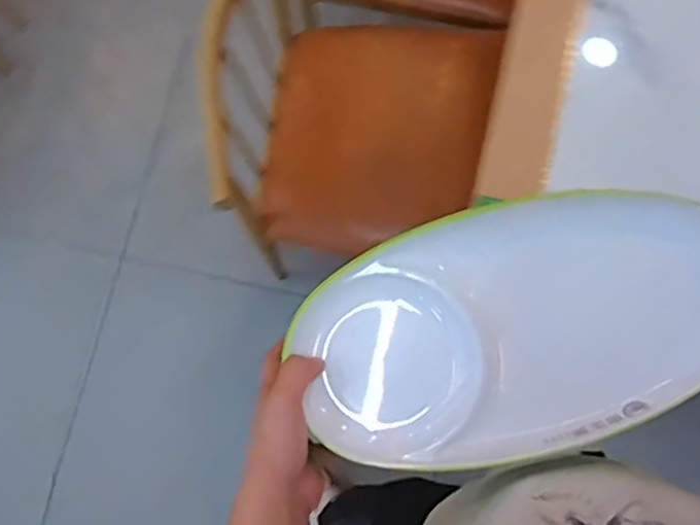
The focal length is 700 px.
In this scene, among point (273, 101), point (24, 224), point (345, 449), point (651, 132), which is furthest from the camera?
point (24, 224)

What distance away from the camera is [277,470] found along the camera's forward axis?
502 mm

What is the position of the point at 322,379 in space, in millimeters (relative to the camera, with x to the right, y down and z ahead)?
(-22, 95, 571)

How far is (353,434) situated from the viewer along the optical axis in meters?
0.553

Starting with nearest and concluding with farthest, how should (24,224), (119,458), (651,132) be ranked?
(651,132), (24,224), (119,458)

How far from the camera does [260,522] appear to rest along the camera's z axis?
1.646 feet

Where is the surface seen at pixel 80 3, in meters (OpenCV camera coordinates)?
(-0.725, -0.697, 1.884)

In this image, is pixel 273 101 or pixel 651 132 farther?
pixel 273 101

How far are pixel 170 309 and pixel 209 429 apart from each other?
34.7 cm

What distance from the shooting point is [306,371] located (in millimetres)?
545

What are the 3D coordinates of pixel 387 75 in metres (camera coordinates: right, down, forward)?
(0.069, -0.342, 1.291)

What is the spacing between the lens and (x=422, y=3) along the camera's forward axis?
1335mm

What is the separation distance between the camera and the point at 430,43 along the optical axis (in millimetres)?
1306

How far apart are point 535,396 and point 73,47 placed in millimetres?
1745

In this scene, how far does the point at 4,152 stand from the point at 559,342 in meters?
1.633

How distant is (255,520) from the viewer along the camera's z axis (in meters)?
0.503

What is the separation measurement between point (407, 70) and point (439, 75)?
0.060 metres

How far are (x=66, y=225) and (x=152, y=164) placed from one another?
270mm

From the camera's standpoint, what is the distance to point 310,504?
54.4cm

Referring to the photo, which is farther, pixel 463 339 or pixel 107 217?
pixel 107 217

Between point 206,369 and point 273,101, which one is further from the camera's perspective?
point 206,369

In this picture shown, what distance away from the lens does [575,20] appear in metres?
0.956

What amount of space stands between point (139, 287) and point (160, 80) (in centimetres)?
51.0
